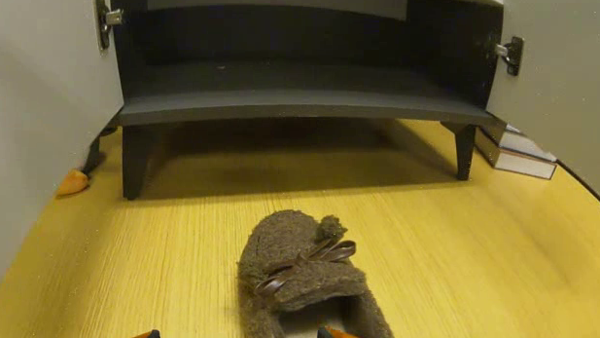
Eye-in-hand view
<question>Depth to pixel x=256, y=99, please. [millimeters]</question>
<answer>The camera sees pixel x=256, y=99 at a depth of 325 millimeters.</answer>
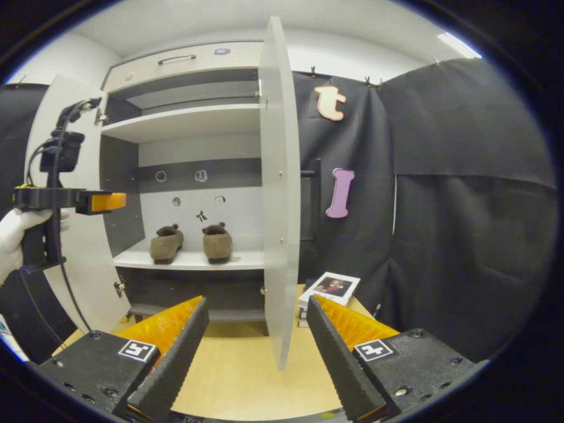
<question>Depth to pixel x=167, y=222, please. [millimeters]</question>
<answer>The camera sees pixel x=167, y=222 at a depth of 701 millimeters.</answer>
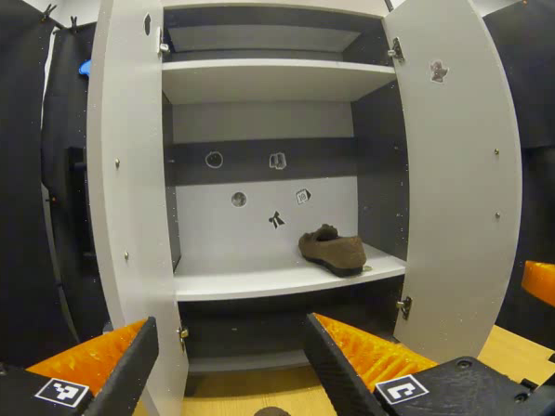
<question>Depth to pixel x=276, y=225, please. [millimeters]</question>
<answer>The camera sees pixel x=276, y=225 at a depth of 847 millimeters.</answer>
